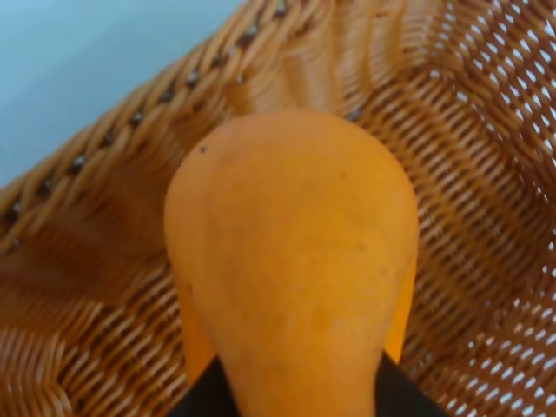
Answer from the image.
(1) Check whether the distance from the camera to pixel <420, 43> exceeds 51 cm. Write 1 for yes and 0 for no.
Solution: 0
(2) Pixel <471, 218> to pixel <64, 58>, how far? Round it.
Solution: Around 21 cm.
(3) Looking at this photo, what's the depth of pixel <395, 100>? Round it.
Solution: Around 25 cm.
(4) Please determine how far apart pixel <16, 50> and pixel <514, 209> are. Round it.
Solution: Around 25 cm.
